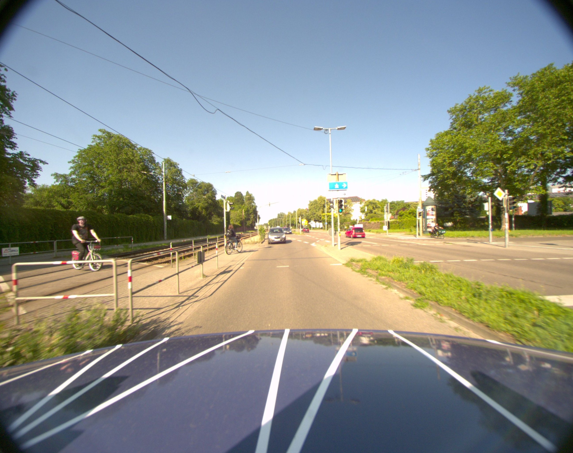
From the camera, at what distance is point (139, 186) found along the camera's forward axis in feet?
92.6

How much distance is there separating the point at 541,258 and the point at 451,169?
871 inches

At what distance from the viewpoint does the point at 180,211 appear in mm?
37472

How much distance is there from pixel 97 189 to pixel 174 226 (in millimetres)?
11221

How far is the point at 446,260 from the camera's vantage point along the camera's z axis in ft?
30.0

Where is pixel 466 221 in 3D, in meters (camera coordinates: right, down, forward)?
(36.73, -1.40, 41.28)

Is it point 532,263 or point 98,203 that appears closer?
point 532,263

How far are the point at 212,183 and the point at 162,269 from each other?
51915mm

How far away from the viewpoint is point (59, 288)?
5.64 meters

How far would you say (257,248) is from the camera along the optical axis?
53.8 ft

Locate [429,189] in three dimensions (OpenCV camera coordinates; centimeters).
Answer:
(2662, -743, 3767)

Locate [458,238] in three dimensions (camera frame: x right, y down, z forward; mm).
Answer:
(18921, 1092, 22233)

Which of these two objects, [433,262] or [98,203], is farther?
[98,203]

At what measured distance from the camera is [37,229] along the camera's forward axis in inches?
519

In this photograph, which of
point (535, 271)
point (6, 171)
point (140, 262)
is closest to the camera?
point (535, 271)

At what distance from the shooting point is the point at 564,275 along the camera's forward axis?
6.12 m

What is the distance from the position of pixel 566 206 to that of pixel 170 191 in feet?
451

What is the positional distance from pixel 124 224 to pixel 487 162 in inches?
1572

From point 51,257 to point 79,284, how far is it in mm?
10521

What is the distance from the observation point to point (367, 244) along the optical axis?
55.0 feet

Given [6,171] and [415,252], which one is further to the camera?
[6,171]

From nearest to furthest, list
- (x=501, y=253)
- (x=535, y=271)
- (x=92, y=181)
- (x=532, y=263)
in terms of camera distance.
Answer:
(x=535, y=271), (x=532, y=263), (x=501, y=253), (x=92, y=181)

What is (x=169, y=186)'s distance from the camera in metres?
29.3
